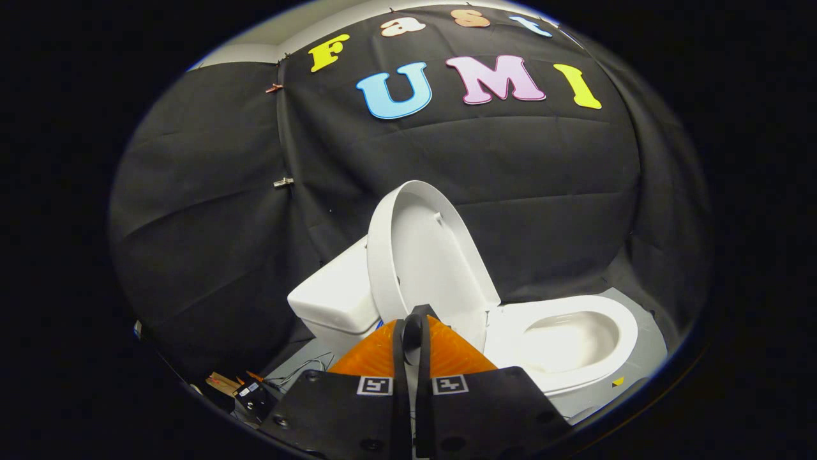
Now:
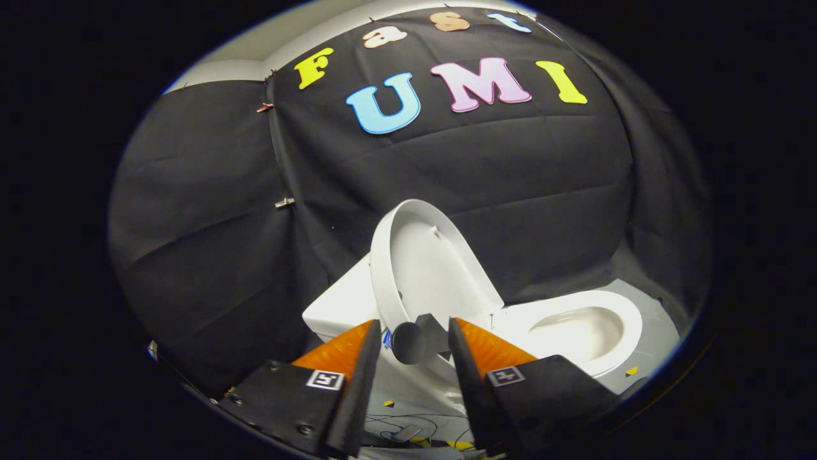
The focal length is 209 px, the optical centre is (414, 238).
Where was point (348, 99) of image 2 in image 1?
[359, 84]
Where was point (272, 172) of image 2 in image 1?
[273, 151]
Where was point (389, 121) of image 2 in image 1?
[398, 107]
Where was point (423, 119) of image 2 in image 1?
[433, 108]
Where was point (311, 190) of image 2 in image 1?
[311, 171]
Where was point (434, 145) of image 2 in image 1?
[442, 135]
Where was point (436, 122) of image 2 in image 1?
[446, 112]
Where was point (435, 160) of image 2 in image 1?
[442, 149]
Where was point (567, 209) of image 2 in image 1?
[570, 212]
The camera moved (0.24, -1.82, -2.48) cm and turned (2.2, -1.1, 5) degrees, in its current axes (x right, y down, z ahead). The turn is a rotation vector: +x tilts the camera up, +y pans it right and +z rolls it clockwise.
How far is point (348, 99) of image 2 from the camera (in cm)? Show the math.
Same point in image 1: (359, 84)
Lens distortion: too large to triangulate
Depth by eye ≈ 76.3 cm
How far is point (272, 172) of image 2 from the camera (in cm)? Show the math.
Same point in image 1: (273, 151)
Lens distortion: too large to triangulate
Depth by eye ≈ 93.1 cm
